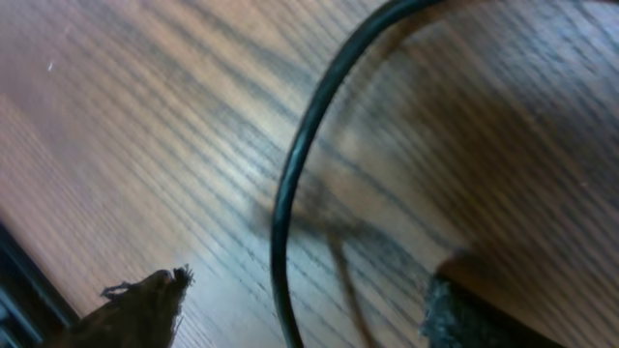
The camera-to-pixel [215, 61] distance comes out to 10 cm.
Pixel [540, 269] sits 8 cm from the camera.
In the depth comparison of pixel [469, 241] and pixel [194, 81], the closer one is pixel [469, 241].
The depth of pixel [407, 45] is 8 cm.
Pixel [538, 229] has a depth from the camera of 8 cm.
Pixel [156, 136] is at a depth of 12 cm.
